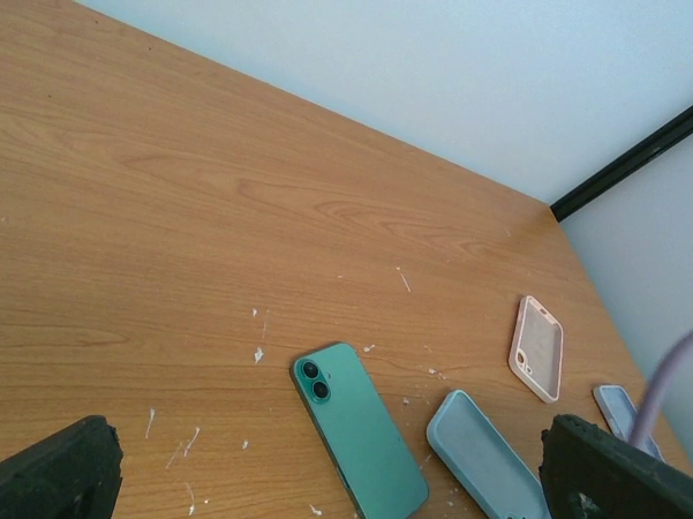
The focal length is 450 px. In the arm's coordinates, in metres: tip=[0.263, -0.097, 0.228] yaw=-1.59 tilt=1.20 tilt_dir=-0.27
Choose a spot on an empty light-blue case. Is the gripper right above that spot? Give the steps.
Empty light-blue case: pixel (491, 459)
Spot straight below the gripper: below the picture
Gap right in the picture ≈ 0.323 m
Gap up in the picture ≈ 0.110 m
Picture right, in the arm's axes = (cos(yaw), sin(yaw)) = (cos(-1.59), sin(-1.59)) = (-0.019, -1.000)
Picture up, in the arm's axes = (-sin(yaw), cos(yaw)) = (1.000, -0.019)
Move = gap right * picture right + gap up * picture up = 0.323 * (-0.019, -1.000) + 0.110 * (1.000, -0.019) = (0.104, -0.325) m
Target = tip + move = (0.263, -0.097) + (0.104, -0.325) = (0.367, -0.422) m
Distance to move = sqrt(0.104^2 + (-0.325)^2) = 0.341 m
Lined up (within 0.02 m)? 0.341 >= 0.02, so no
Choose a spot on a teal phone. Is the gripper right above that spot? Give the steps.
Teal phone: pixel (359, 436)
Spot straight below the gripper: below the picture
Gap right in the picture ≈ 0.162 m
Gap up in the picture ≈ 0.100 m
Picture right, in the arm's axes = (cos(yaw), sin(yaw)) = (cos(-1.59), sin(-1.59)) = (-0.019, -1.000)
Picture up, in the arm's axes = (-sin(yaw), cos(yaw)) = (1.000, -0.019)
Move = gap right * picture right + gap up * picture up = 0.162 * (-0.019, -1.000) + 0.100 * (1.000, -0.019) = (0.097, -0.164) m
Target = tip + move = (0.263, -0.097) + (0.097, -0.164) = (0.360, -0.261) m
Distance to move = sqrt(0.097^2 + (-0.164)^2) = 0.191 m
Lined up (within 0.02 m)? 0.191 >= 0.02, so no
